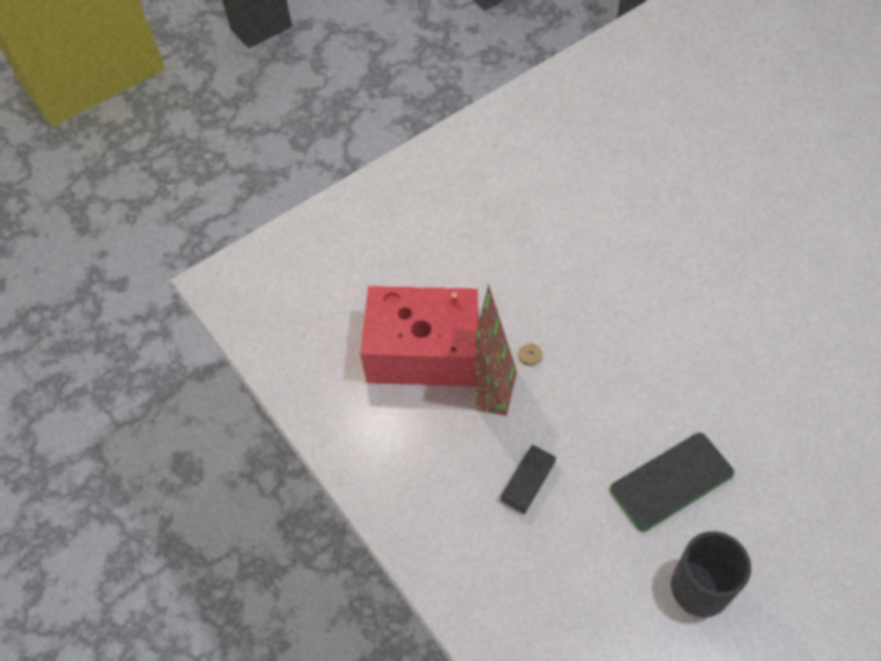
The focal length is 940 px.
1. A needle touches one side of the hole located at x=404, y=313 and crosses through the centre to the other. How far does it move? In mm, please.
20
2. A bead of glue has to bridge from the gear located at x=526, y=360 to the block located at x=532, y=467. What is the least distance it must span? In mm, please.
122
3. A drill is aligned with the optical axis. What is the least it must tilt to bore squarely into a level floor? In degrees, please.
32
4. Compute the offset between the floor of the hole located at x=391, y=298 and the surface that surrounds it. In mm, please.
8
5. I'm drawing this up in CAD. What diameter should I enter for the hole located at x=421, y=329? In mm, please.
27
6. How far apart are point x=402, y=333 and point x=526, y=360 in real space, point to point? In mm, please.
175
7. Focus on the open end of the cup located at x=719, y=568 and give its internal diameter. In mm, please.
64
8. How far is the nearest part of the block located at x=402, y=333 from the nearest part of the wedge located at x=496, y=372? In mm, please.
8
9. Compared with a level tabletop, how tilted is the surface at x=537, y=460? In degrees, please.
0
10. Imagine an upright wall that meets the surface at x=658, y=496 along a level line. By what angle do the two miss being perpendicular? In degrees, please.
0
